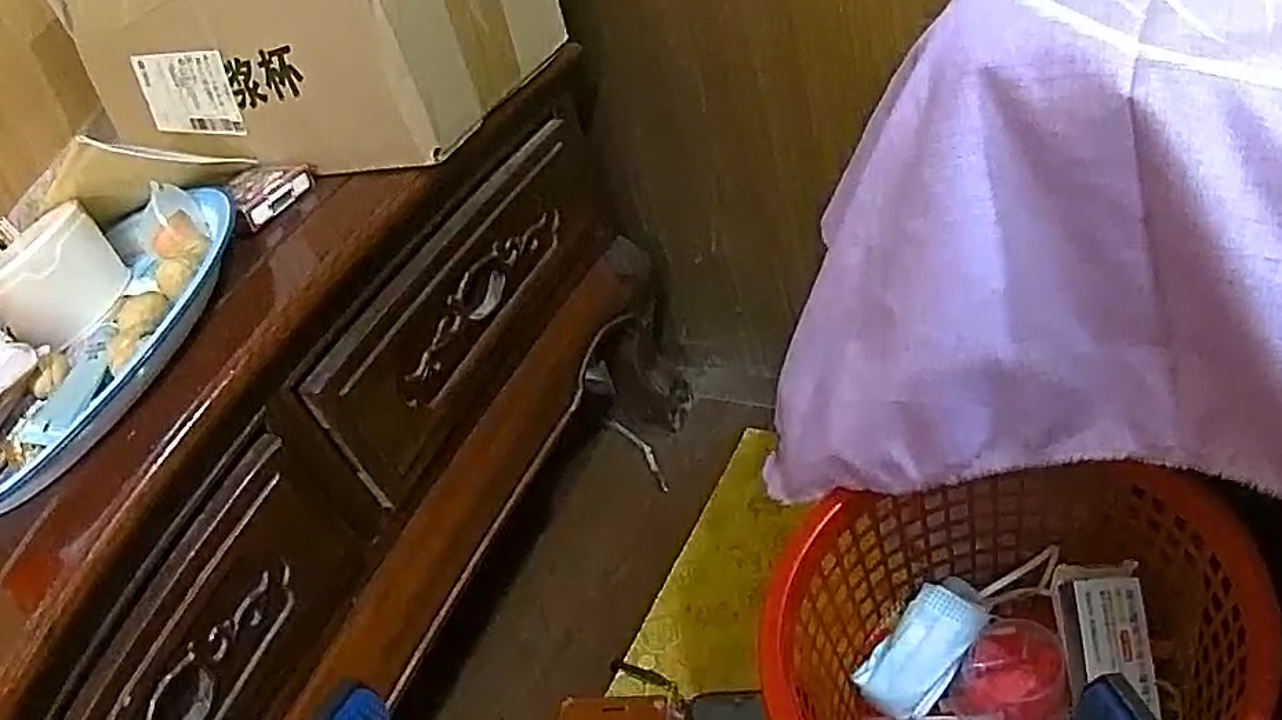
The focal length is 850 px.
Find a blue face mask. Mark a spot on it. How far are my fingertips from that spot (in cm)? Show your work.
Where the fingertips would meet: at (732, 668), depth ≈ 13.1 cm
Blue face mask: at (910, 669), depth ≈ 35.6 cm
Ahead = object depth - fingertip depth = 35.6 - 13.1 = 22.5 cm
Right of the fingertips ≈ 7.7 cm
Down from the fingertips ≈ 6.2 cm
Distance = sqrt(ahead^2 + right^2 + down^2) = sqrt(22.5^2 + 7.7^2 + 6.2^2) = 24.6 cm
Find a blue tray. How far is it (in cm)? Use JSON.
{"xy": [213, 208], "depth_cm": 48.7}
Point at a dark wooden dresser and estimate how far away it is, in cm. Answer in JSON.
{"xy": [51, 676], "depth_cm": 30.9}
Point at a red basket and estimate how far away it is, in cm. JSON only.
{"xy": [864, 552], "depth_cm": 38.8}
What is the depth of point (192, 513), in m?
0.390
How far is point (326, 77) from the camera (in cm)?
46.7
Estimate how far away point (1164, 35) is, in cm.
23.9
